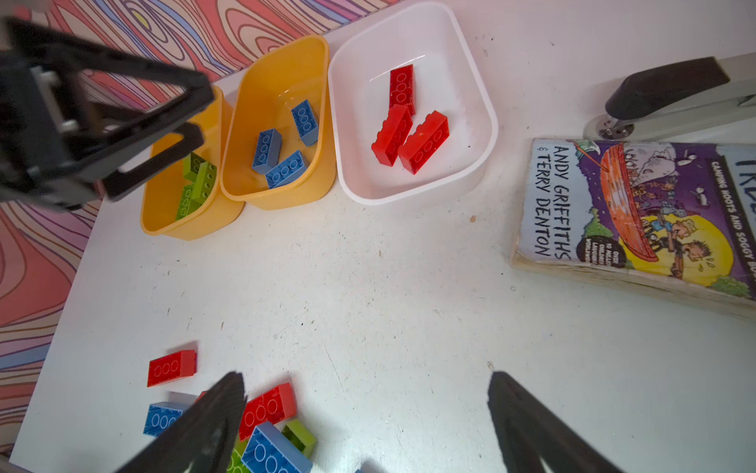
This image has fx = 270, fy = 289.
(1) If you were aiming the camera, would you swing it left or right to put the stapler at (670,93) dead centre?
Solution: right
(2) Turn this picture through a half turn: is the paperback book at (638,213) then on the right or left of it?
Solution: left
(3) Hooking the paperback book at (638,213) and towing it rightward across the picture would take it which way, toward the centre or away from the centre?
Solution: away from the centre
